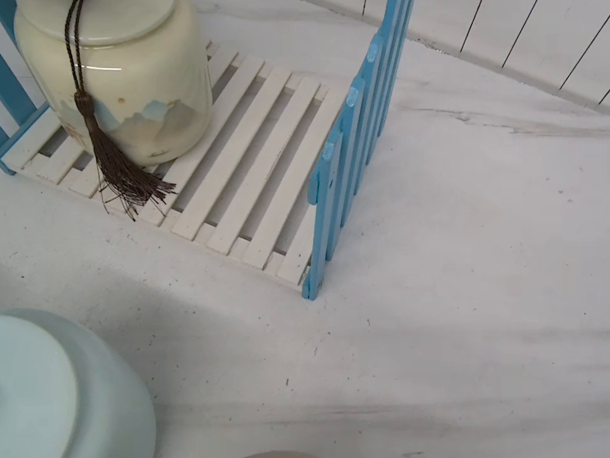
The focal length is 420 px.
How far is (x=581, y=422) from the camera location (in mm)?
310

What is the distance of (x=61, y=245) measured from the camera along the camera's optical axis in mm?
372

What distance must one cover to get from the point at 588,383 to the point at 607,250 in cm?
13.9

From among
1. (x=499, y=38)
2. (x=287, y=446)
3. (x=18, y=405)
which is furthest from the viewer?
(x=499, y=38)

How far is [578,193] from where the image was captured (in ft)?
1.413

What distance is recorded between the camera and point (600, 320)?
35.6 centimetres

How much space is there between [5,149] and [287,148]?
0.241 meters

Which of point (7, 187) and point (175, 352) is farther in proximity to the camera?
point (7, 187)

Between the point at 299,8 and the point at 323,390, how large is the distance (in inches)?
17.32

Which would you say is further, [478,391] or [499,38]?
[499,38]

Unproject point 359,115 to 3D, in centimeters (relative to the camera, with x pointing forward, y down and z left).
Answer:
(26.0, -6.2, -3.4)

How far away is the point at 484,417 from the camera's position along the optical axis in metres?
0.310

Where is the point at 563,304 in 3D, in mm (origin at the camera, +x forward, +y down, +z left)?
(364, 65, -239)

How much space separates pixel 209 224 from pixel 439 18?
0.377 m

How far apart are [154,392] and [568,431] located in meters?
0.322

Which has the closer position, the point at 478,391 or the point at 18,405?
the point at 18,405

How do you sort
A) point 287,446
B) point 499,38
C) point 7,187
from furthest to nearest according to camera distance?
point 499,38
point 7,187
point 287,446

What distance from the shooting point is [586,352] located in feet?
1.118

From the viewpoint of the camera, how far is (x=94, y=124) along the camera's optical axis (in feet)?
1.080

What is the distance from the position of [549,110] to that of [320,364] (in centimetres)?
39.8

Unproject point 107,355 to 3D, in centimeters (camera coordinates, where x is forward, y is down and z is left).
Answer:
(23.5, 6.5, 10.5)

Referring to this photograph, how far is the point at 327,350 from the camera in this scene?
33.4cm

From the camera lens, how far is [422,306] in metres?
0.357
